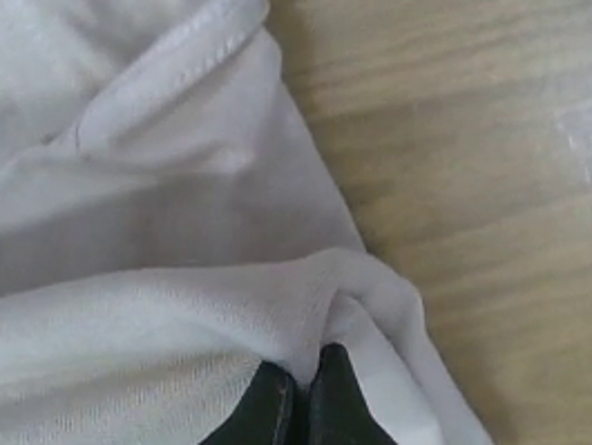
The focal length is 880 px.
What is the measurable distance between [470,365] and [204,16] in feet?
0.39

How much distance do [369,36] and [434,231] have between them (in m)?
0.05

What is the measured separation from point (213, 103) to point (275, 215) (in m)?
0.03

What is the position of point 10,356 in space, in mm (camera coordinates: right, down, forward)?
(-57, 27, 178)

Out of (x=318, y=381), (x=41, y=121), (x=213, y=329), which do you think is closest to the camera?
(x=318, y=381)

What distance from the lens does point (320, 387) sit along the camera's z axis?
0.12m

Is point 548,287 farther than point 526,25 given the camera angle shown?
Yes

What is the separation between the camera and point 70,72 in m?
0.22

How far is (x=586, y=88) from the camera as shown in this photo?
0.21 metres

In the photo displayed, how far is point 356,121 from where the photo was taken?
8.67 inches

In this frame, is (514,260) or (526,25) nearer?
(526,25)

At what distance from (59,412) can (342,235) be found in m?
0.08

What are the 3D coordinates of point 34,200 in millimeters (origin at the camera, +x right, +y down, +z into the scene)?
(-67, -6, 231)

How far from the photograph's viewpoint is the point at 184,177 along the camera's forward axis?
220 millimetres

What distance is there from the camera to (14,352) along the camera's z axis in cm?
17.8

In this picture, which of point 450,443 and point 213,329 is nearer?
point 213,329

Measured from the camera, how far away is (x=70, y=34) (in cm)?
21.2

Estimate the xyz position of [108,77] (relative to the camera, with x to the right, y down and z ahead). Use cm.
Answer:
(-4.5, -3.5, 21.5)

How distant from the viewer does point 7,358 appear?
17.9 centimetres

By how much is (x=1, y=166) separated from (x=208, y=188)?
5.7 centimetres

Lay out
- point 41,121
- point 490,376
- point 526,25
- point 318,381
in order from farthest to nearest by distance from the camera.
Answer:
point 490,376, point 41,121, point 526,25, point 318,381

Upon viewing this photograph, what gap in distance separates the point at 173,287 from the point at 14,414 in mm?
56

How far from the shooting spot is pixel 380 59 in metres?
0.21
